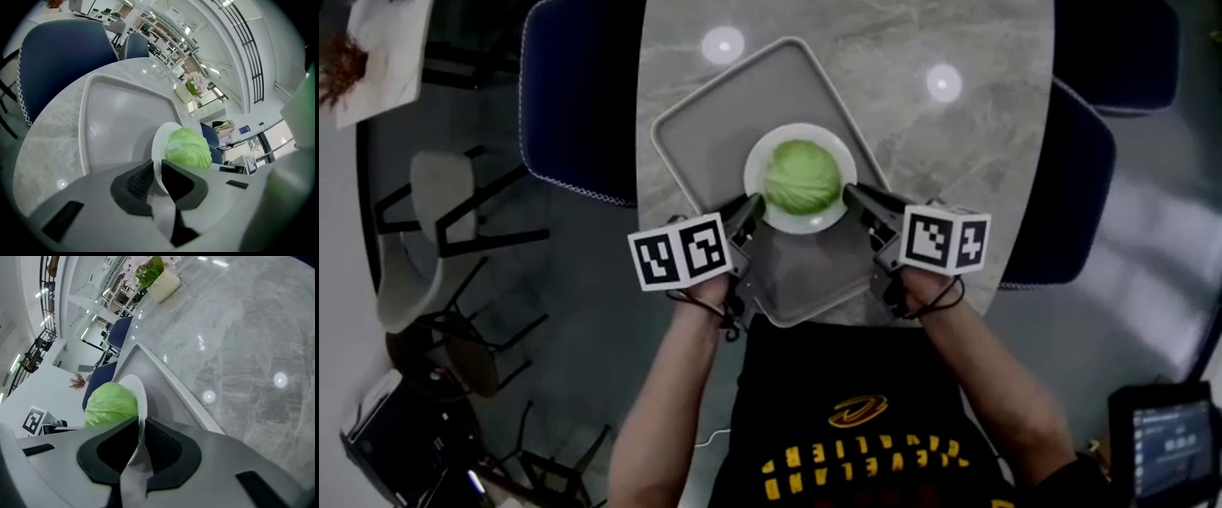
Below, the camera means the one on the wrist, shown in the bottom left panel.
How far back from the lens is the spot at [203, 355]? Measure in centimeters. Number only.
13.1
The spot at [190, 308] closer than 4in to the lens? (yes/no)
no
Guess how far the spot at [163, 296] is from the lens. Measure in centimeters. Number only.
27.0
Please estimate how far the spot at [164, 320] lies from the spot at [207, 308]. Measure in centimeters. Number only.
12.9
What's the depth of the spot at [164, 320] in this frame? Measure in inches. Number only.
9.5
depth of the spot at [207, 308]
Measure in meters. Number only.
0.142
